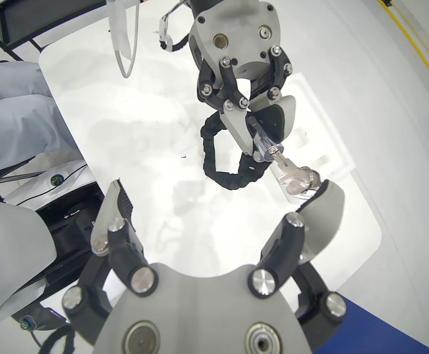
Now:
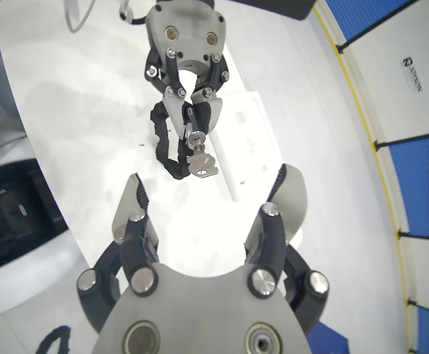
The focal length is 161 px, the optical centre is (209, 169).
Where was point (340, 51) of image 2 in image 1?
[388, 4]
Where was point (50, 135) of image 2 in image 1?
[107, 162]
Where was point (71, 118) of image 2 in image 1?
[121, 143]
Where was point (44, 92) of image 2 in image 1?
[95, 125]
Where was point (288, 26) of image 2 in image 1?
out of view
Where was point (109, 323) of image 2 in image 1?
on the gripper
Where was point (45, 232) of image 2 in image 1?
hidden
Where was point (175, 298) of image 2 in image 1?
on the gripper
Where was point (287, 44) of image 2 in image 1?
[323, 11]
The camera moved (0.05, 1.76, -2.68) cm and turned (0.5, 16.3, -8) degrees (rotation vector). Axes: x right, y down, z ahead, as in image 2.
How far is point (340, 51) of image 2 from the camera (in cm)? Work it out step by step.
Match in image 1: (388, 4)
Lens distortion: too large to triangulate
Depth by eye: about 209.7 cm
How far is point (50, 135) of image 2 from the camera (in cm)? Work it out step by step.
Match in image 1: (107, 162)
Lens distortion: too large to triangulate
Depth by eye: about 32.5 cm
